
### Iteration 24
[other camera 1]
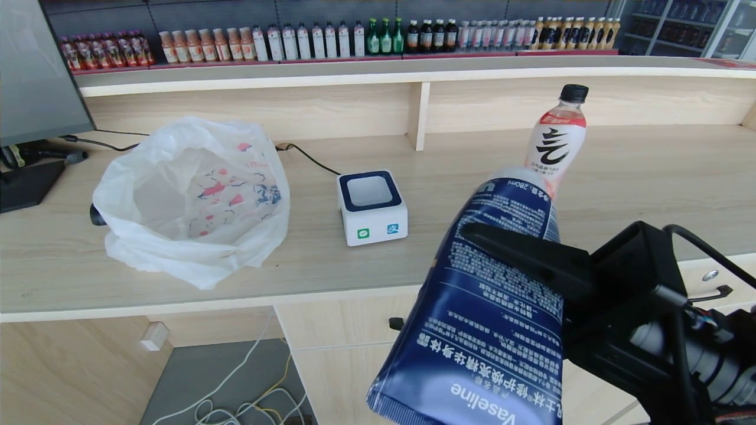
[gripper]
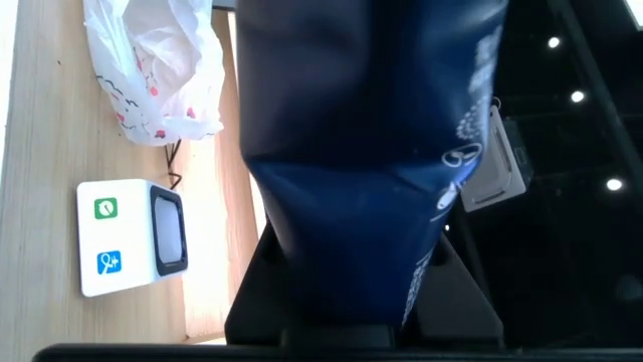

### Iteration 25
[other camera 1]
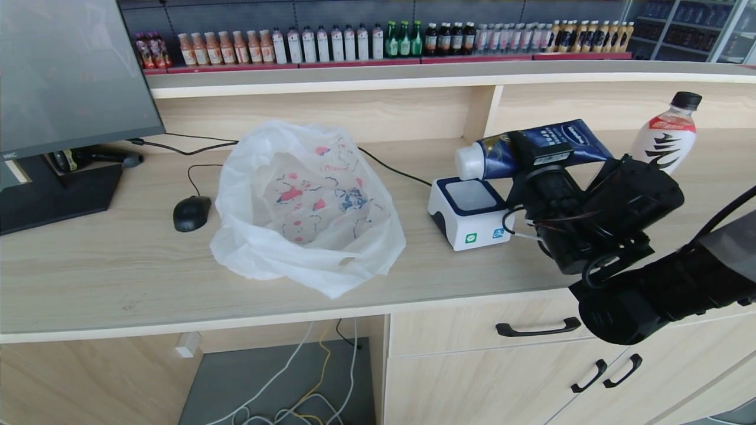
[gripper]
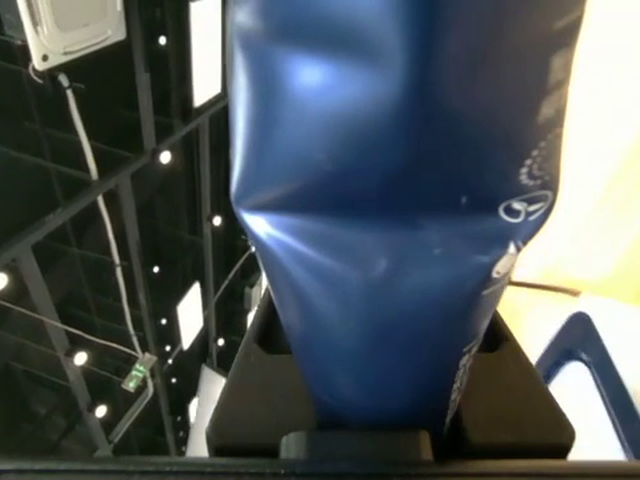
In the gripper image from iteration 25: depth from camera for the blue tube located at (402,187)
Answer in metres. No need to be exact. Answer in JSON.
{"estimate_m": 0.05}
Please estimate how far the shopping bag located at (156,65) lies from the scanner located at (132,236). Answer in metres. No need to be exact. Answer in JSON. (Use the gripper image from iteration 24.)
{"estimate_m": 0.38}
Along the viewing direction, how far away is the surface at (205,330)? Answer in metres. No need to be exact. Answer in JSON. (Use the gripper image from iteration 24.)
{"estimate_m": 0.56}
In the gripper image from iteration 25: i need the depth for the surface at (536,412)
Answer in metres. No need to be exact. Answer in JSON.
{"estimate_m": 0.07}
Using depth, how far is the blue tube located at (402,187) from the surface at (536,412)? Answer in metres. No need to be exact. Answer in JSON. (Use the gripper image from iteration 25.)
{"estimate_m": 0.04}
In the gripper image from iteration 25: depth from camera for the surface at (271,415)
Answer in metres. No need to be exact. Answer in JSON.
{"estimate_m": 0.07}
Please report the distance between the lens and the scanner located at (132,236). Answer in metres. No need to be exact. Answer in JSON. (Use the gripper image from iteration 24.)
{"estimate_m": 0.28}
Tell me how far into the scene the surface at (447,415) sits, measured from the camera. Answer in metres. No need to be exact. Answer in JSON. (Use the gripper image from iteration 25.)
{"estimate_m": 0.06}
